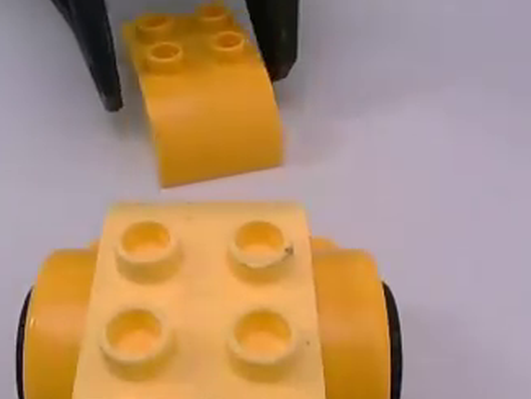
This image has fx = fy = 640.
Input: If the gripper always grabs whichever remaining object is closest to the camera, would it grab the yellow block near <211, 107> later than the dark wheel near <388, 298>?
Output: yes
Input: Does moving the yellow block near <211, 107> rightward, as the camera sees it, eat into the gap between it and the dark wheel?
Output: yes
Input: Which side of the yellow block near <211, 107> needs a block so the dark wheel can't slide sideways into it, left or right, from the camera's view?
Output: right
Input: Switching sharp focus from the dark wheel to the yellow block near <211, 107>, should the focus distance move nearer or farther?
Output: farther
